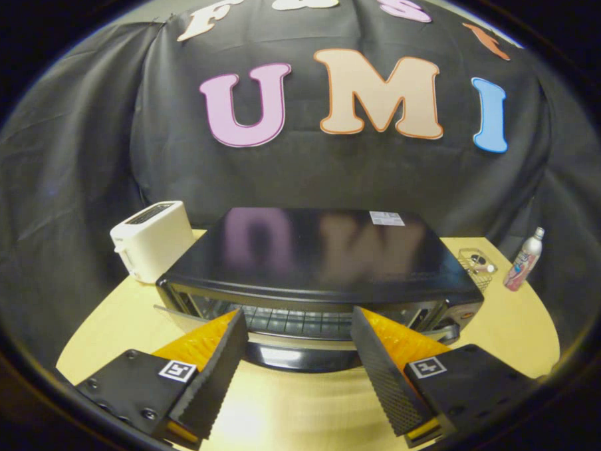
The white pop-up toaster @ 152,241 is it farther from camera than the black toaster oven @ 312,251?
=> Yes
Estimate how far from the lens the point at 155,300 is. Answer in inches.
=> 15.7
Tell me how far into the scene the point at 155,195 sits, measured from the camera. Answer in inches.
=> 31.0
